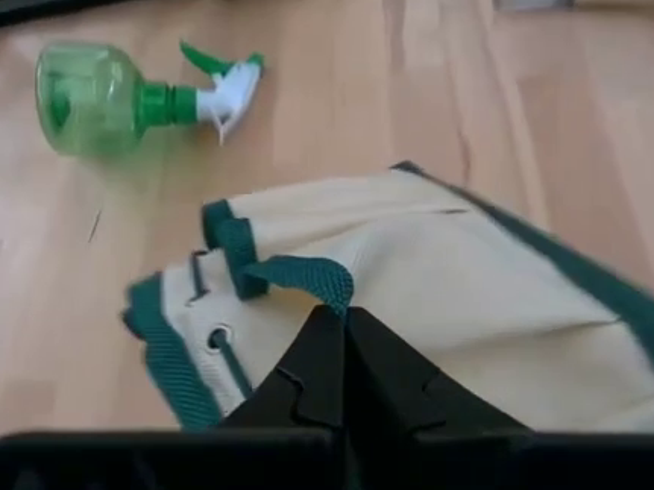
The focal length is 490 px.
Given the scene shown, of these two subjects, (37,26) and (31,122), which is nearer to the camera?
(31,122)

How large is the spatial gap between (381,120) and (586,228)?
0.16 m

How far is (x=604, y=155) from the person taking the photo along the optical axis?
1.104 feet

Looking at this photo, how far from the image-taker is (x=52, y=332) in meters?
0.35

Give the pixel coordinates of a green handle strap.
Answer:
(299, 273)

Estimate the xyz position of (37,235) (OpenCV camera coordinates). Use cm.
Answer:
(-24.2, -0.8, 39.6)

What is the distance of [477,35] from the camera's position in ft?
1.34

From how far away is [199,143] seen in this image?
0.41 meters

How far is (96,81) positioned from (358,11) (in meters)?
0.24

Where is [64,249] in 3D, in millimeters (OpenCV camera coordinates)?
(-212, 4, 384)

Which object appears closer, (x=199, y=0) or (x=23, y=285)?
(x=23, y=285)

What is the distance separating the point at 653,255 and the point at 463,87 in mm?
177

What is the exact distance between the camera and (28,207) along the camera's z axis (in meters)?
0.41

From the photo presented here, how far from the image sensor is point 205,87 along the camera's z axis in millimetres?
441

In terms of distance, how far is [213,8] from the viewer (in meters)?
0.50

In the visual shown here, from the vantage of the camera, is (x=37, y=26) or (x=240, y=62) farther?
(x=37, y=26)

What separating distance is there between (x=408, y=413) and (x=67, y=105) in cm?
39.2

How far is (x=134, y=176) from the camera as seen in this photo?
1.332ft
